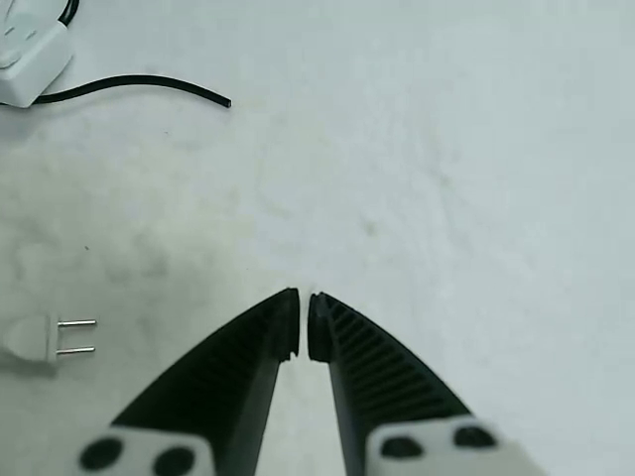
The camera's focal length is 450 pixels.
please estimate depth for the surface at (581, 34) 253 mm
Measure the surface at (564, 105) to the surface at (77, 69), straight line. 265 mm
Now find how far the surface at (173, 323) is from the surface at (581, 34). 271 mm
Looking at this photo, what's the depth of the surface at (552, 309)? 217 mm
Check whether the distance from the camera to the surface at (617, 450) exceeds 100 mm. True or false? True
